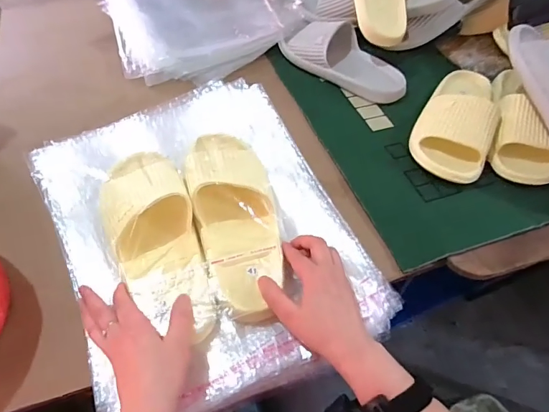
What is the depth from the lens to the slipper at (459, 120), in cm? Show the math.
Edges: (475, 72), (439, 178)
Real size across the view ≈ 17.6 cm
Size in pixels = sqrt((475 - 439)^2 + (178 - 72)^2) = 112 px
Focal length ≈ 410 px
Distance from the camera = focal length * real size / size in pixels = 410 * 17.6 / 112 = 64.4 cm
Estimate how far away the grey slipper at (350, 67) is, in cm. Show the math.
Edges: (282, 40), (402, 98)
Real size across the view ≈ 24.0 cm
Size in pixels = sqrt((402 - 282)^2 + (98 - 40)^2) = 133 px
Distance from the camera = focal length * real size / size in pixels = 410 * 24.0 / 133 = 74.0 cm
